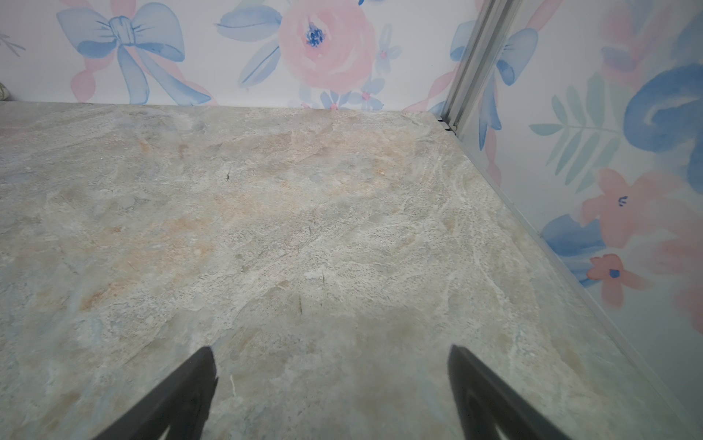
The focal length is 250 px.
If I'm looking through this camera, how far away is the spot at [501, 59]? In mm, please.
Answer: 365 millimeters
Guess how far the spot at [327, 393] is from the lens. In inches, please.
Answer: 5.9 inches
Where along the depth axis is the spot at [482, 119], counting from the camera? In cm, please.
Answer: 40.5 centimeters
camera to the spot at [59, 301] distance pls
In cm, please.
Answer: 17.2 centimeters
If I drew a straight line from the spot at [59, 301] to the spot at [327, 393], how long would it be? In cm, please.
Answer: 19.5 centimeters
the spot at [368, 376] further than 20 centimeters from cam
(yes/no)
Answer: no
